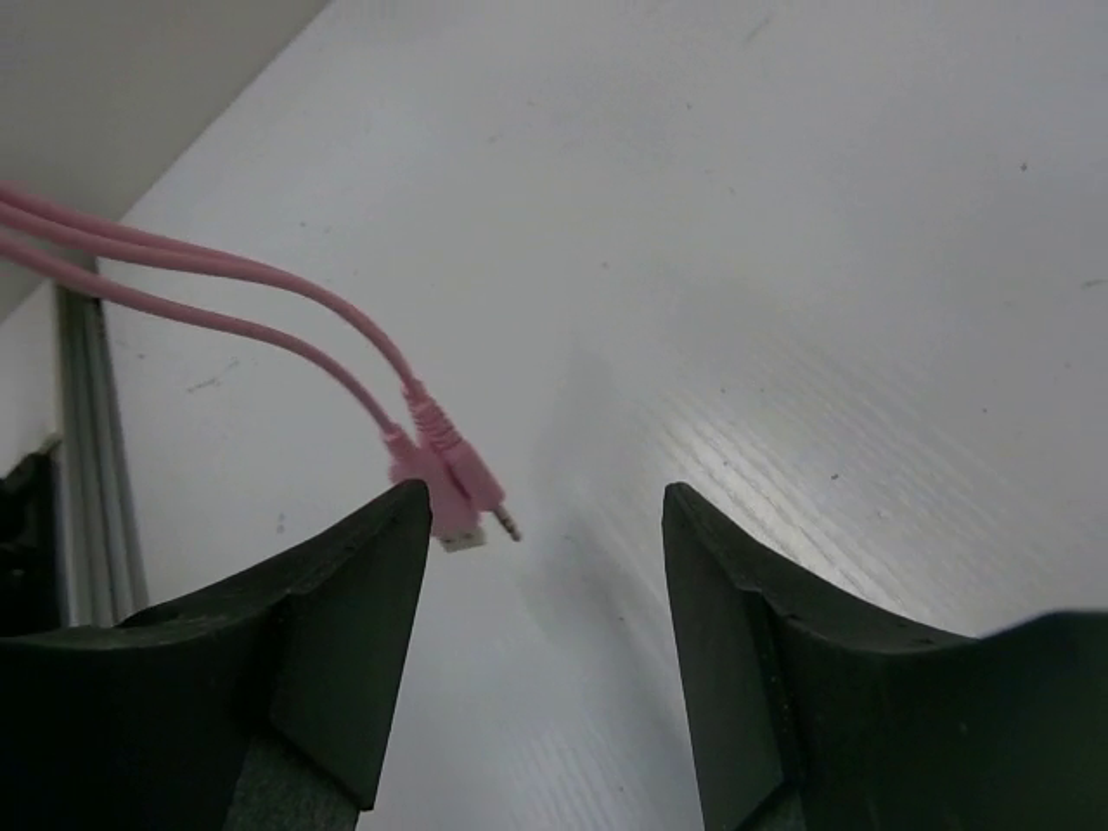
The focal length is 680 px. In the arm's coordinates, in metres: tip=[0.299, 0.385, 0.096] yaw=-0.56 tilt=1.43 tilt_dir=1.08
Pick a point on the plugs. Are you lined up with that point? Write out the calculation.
Plugs: pixel (449, 494)
Where the gripper would land if lowered straight down: (666, 586)
Offset right in the image ≈ -0.039 m
Offset up in the image ≈ 0.015 m
Image right, in the arm's axes = (cos(yaw), sin(yaw)) = (cos(-0.56), sin(-0.56)) = (0.847, -0.531)
Image up, in the arm's axes = (-sin(yaw), cos(yaw)) = (0.531, 0.847)
Move = offset right * image right + offset up * image up = -0.039 * (0.847, -0.531) + 0.015 * (0.531, 0.847) = (-0.025, 0.033) m
Goal = tip + move = (0.299, 0.385) + (-0.025, 0.033) = (0.274, 0.418) m
Length of the move = sqrt((-0.025)^2 + 0.033^2) = 0.041 m
Lined up (within 0.02 m)? 0.041 >= 0.02, so no
